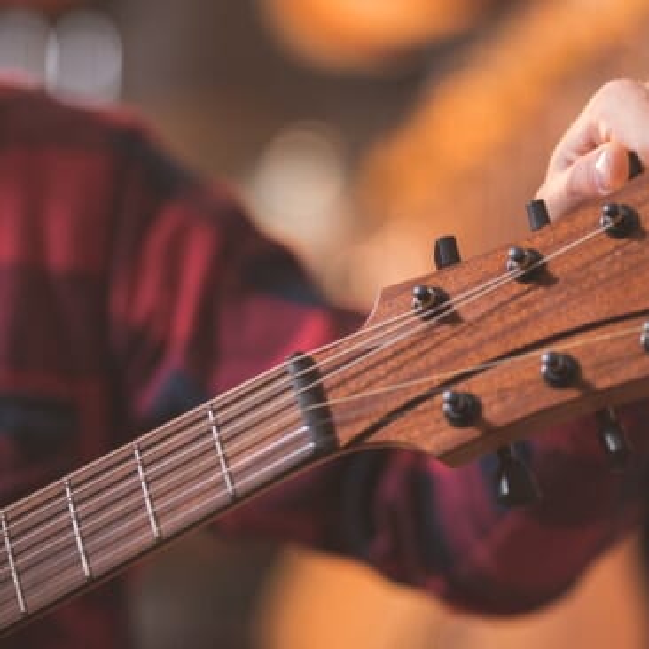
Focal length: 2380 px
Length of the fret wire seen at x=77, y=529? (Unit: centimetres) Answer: 4.5
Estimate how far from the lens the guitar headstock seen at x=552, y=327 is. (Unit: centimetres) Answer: 96.2
